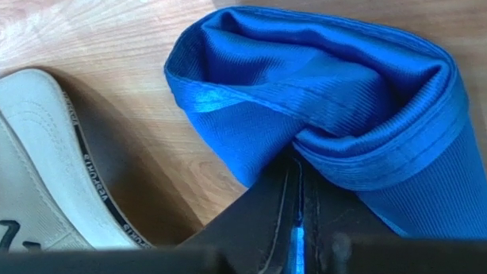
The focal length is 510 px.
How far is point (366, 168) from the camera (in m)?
0.106
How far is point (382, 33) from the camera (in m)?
0.111
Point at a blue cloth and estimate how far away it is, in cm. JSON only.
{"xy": [333, 86], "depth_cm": 10.6}
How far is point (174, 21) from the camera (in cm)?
16.3
